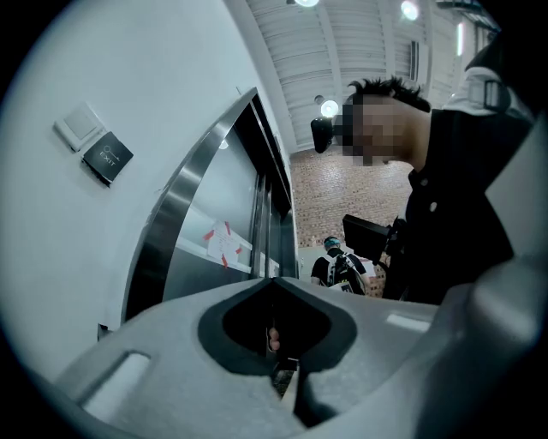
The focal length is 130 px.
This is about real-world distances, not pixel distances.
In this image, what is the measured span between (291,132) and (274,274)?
470.1 cm

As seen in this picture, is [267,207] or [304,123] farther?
[304,123]

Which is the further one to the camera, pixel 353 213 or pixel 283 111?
pixel 283 111

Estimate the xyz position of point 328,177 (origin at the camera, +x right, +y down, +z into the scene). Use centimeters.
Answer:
(156.7, -115.6, 350.2)

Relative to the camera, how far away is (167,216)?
0.822 feet

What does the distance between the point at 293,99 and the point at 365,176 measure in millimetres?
3396

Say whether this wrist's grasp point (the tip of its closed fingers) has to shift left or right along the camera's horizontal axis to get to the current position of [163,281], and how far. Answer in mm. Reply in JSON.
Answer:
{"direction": "left", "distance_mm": 245}

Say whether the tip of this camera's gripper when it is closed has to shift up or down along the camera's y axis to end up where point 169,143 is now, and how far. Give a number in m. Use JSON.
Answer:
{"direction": "up", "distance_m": 0.282}

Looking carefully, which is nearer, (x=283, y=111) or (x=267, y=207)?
(x=267, y=207)

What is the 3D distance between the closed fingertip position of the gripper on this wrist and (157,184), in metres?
0.38

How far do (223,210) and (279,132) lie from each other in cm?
447.1

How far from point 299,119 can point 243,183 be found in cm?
442.3

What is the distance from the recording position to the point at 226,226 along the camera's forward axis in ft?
2.76

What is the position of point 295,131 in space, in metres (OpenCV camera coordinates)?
(0.823, -3.302, 4.385)

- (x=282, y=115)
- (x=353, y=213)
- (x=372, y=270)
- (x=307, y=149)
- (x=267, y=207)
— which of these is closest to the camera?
(x=267, y=207)

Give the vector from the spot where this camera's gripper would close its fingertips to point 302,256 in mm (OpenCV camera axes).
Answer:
(481, 623, 2041)

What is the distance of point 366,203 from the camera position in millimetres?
2719

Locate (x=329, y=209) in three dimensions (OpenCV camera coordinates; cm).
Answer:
(130.8, -19.3, 293.9)

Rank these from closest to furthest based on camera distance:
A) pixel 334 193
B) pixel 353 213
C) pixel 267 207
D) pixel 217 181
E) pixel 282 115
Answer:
pixel 217 181 < pixel 267 207 < pixel 353 213 < pixel 334 193 < pixel 282 115

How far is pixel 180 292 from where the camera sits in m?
0.42

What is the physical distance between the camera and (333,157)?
13.040 ft

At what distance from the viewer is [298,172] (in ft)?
13.09

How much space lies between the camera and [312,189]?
11.299 ft

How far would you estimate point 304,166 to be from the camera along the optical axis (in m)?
4.08

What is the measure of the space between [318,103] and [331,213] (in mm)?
3610

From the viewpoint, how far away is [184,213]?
0.30m

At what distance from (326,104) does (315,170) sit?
7.256 feet
